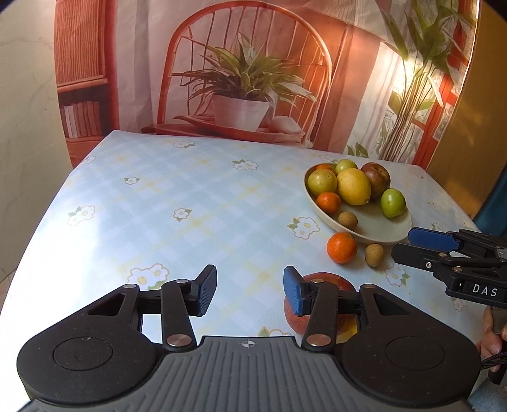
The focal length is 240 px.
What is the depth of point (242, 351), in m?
0.056
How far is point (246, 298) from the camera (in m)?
0.224
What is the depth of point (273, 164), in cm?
43.1
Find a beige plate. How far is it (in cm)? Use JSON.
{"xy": [374, 228], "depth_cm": 32.7}
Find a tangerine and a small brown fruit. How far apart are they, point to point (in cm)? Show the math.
Tangerine: at (342, 246), depth ≈ 25.6 cm
Small brown fruit: at (347, 219), depth ≈ 30.1 cm
Offset across the image ≈ 4.0 cm
Depth offset = 30.1 - 25.6 = 4.5 cm
Straight-line distance = √(offset across the image² + depth offset²) = √(4.0² + 4.5²) = 6.0 cm
